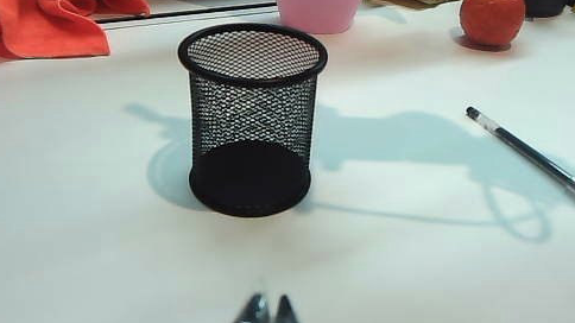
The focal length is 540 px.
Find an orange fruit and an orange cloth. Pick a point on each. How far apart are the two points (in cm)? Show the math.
Orange fruit: at (493, 7), depth: about 59.2 cm
Orange cloth: at (31, 13), depth: about 56.1 cm
Gap across the image: about 48.9 cm
Depth gap = 59.2 - 56.1 = 3.1 cm
Total distance = sqrt(gap across the image^2 + depth gap^2) = sqrt(48.9^2 + 3.1^2) = 49.0 cm
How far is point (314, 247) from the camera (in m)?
0.32
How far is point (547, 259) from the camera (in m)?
0.33
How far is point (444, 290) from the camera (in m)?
0.30
